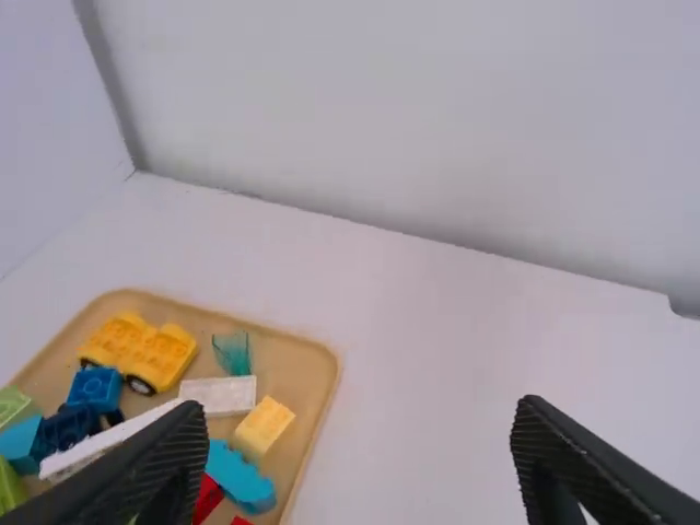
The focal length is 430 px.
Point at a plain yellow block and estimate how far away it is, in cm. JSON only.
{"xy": [264, 428], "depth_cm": 33.8}
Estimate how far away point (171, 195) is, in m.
0.59
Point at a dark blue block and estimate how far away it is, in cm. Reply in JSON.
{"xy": [94, 387], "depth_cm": 35.1}
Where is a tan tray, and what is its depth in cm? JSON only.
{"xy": [315, 373], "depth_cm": 39.9}
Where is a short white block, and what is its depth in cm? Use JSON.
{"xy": [220, 395], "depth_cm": 36.4}
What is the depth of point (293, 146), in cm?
53.6
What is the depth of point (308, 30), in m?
0.44
